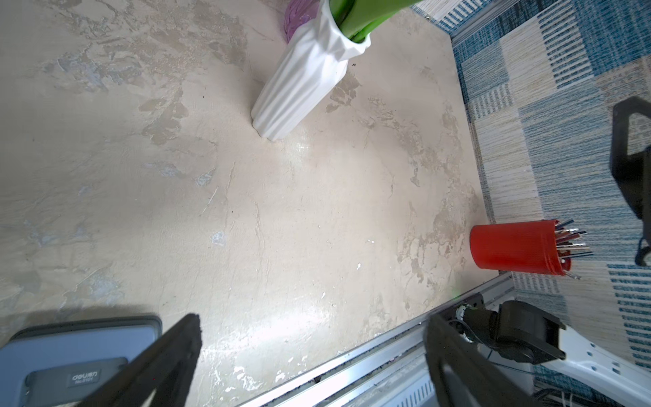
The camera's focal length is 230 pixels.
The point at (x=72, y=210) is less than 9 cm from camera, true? No
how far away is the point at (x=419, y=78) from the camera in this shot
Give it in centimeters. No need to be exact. Its depth is about 59 cm.
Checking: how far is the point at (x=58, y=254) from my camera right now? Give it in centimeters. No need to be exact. The point at (x=58, y=254) sits about 20 cm away.
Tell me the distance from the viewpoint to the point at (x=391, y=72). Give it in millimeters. That's 526 mm.
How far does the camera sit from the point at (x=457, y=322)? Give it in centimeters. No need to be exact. The depth is 48 cm.
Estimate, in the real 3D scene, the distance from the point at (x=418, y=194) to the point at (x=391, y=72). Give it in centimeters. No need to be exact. Looks like 27 cm.
